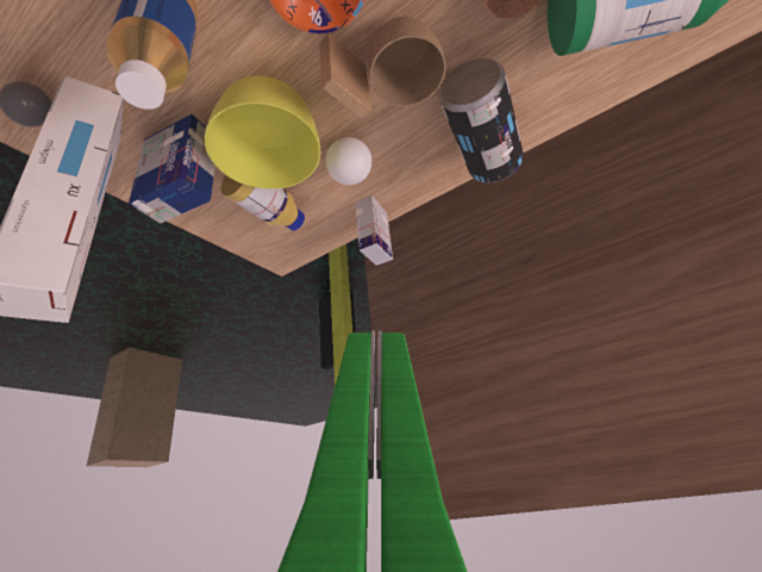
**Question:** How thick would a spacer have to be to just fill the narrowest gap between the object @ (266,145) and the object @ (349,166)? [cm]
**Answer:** 2 cm

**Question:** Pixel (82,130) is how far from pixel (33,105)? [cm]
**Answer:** 6 cm

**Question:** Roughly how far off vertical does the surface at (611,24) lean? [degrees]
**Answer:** 87 deg

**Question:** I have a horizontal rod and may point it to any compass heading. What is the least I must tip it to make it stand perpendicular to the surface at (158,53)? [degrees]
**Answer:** 32 deg

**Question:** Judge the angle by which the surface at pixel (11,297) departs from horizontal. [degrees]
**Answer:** 0 deg

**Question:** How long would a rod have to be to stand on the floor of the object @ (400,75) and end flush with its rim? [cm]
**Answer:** 4 cm

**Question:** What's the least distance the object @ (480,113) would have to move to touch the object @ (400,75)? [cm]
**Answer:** 2 cm

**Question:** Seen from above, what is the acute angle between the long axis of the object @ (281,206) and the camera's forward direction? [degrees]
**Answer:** 29 deg

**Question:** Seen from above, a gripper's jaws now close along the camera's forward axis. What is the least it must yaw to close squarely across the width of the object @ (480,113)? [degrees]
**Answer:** 65 deg

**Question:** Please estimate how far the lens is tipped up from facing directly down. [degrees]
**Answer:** 61 deg

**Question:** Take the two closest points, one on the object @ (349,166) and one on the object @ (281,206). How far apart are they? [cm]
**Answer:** 7 cm

